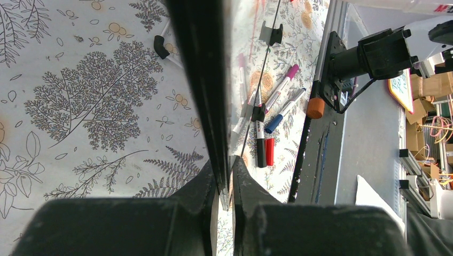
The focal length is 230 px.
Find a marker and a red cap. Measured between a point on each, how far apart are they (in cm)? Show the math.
Marker: pixel (274, 97), depth ≈ 36.9 cm
Red cap: pixel (269, 143), depth ≈ 34.2 cm
Offset across the image ≈ 7.4 cm
Depth offset = 36.9 - 34.2 = 2.7 cm
Distance = √(offset across the image² + depth offset²) = √(7.4² + 2.7²) = 7.9 cm
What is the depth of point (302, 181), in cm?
39.4
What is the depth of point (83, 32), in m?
0.212
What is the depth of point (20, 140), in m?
0.174
